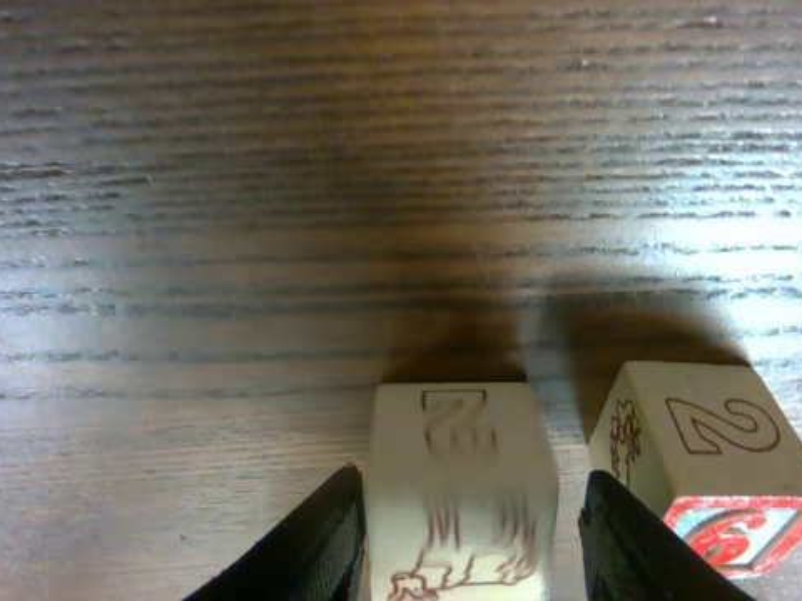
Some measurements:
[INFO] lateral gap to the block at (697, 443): 4.0 centimetres to the right
